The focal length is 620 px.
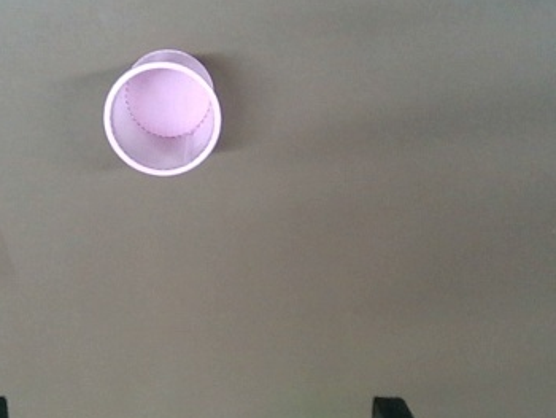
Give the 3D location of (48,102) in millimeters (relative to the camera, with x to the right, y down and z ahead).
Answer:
(-211, -98, 549)

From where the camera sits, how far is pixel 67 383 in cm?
66.1

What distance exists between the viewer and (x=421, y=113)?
59.8 centimetres

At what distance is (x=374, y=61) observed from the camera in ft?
1.879

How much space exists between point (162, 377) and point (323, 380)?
0.179 metres

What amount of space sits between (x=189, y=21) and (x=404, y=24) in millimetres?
193

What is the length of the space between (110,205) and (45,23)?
17.9 centimetres

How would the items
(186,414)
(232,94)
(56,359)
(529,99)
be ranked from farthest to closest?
(186,414)
(56,359)
(529,99)
(232,94)

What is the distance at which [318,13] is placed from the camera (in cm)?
55.0

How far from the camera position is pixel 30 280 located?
61.1 cm

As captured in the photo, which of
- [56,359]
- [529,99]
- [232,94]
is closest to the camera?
[232,94]

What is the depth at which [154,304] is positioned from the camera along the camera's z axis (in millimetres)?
638

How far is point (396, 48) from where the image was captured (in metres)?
0.571

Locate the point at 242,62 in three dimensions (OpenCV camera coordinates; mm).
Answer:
(-33, -133, 558)

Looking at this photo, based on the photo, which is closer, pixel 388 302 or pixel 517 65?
pixel 517 65

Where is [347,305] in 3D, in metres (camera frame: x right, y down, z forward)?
(0.072, 0.103, 0.666)

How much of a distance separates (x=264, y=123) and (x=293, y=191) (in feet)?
0.246

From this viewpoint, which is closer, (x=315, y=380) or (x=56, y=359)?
(x=56, y=359)

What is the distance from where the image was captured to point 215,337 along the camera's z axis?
661 mm

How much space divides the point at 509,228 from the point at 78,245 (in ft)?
1.447

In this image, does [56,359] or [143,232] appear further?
[56,359]

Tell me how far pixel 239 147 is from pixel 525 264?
33.3 centimetres

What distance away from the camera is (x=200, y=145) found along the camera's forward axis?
502mm
